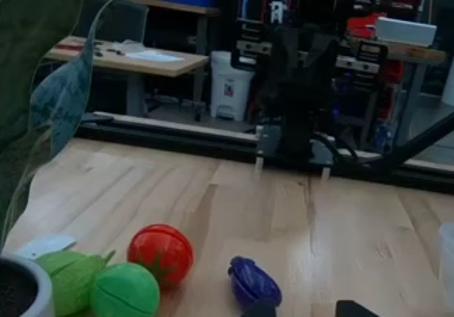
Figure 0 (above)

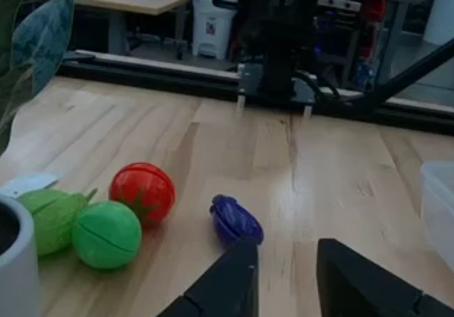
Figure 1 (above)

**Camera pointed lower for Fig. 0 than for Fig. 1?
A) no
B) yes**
A

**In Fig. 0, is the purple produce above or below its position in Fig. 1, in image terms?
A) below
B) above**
A

